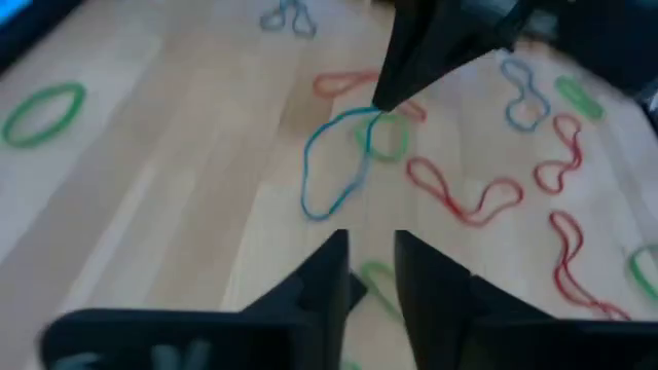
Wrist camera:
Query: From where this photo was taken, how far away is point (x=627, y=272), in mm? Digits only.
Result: 301
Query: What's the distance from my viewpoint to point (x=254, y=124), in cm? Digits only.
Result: 31.2
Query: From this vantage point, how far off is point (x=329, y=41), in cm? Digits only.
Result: 40.4
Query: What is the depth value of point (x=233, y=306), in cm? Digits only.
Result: 22.3
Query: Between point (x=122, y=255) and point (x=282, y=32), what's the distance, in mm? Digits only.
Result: 301
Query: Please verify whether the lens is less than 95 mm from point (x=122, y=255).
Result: No.
